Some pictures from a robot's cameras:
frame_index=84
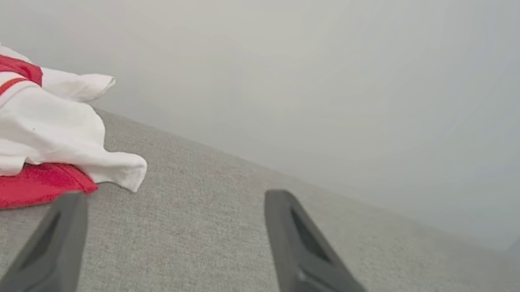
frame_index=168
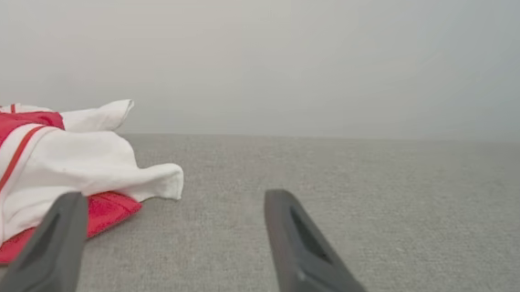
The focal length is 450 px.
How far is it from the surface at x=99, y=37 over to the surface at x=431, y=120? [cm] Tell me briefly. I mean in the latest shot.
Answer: 47.0 cm or so.
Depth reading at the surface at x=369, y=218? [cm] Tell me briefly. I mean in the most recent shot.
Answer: Close to 32.9 cm.
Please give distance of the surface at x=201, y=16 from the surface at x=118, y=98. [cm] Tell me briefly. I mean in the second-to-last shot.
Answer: 15.3 cm or so.
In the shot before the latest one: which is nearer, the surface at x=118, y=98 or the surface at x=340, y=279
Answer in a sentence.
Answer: The surface at x=340, y=279 is nearer.
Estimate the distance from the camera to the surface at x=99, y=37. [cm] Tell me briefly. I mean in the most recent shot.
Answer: Around 52.5 cm.
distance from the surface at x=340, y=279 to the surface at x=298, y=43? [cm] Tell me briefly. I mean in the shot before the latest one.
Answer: Just about 51.7 cm.
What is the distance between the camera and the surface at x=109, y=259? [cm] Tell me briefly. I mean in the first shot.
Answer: Roughly 25.5 cm.
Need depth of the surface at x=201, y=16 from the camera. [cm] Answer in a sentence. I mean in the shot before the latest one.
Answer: It's about 53.6 cm away.
